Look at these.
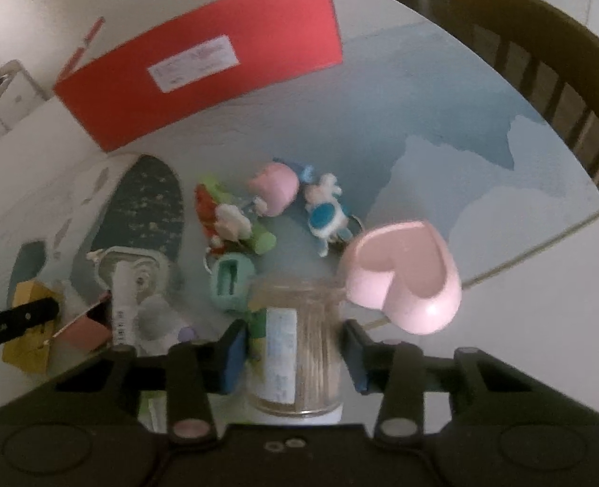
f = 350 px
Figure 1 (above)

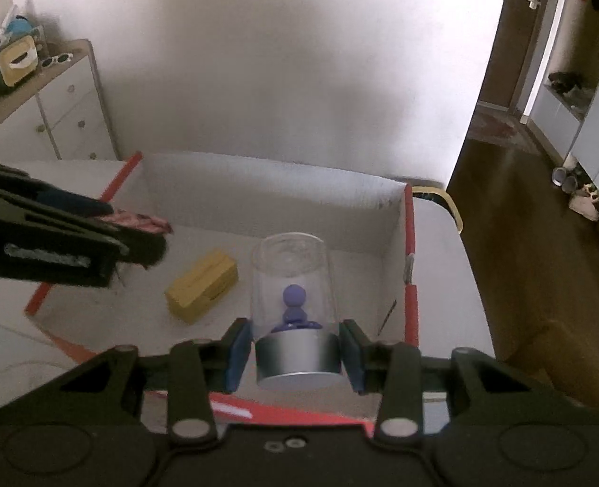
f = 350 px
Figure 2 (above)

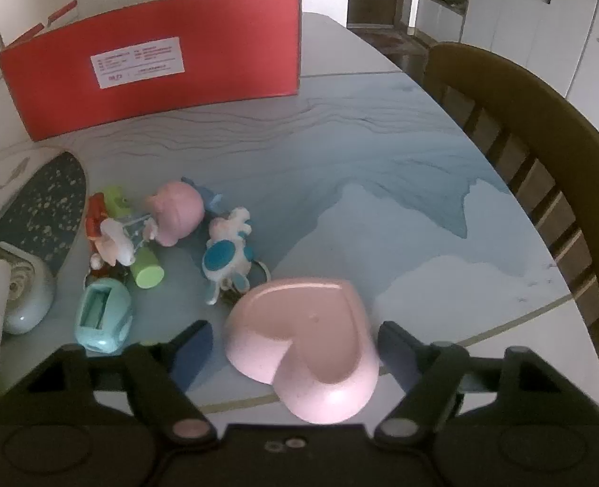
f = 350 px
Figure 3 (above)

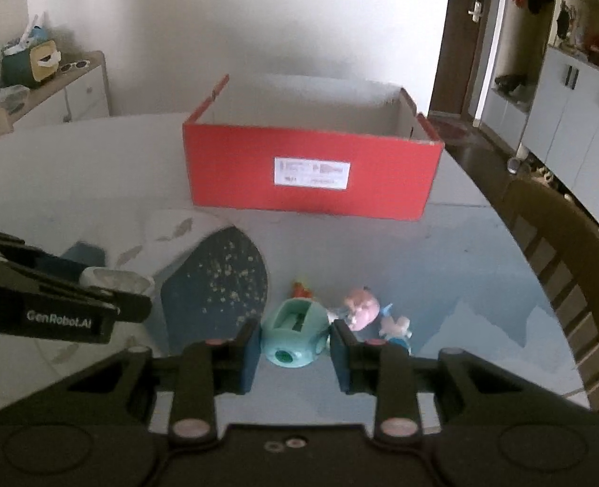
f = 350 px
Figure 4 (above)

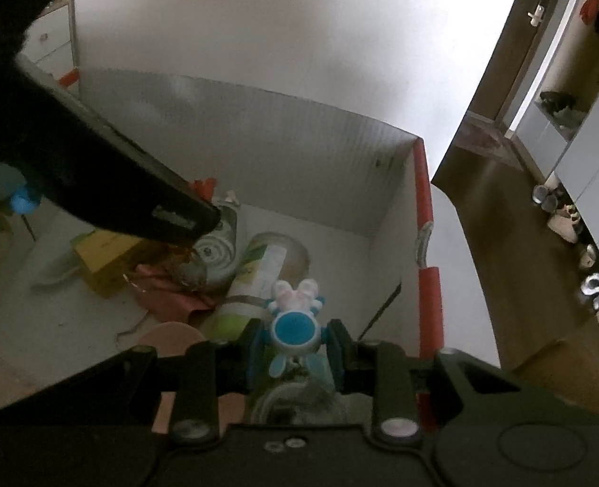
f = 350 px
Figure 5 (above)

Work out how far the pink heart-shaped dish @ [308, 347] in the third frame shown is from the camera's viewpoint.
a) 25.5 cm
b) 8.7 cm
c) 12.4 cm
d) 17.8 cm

c) 12.4 cm

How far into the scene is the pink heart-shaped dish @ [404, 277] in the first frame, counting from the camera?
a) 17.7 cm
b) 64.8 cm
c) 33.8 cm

a) 17.7 cm

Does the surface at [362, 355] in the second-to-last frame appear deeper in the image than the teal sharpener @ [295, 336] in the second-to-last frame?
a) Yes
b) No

b) No

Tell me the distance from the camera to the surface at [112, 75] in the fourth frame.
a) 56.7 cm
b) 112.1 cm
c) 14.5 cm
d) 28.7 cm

b) 112.1 cm

